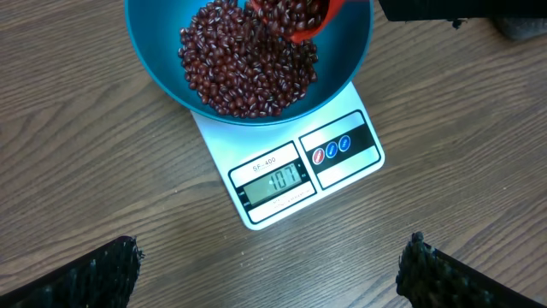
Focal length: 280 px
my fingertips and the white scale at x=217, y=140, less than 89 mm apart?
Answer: no
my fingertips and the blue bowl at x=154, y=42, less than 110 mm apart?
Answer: no
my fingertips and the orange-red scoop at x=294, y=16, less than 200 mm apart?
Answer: yes
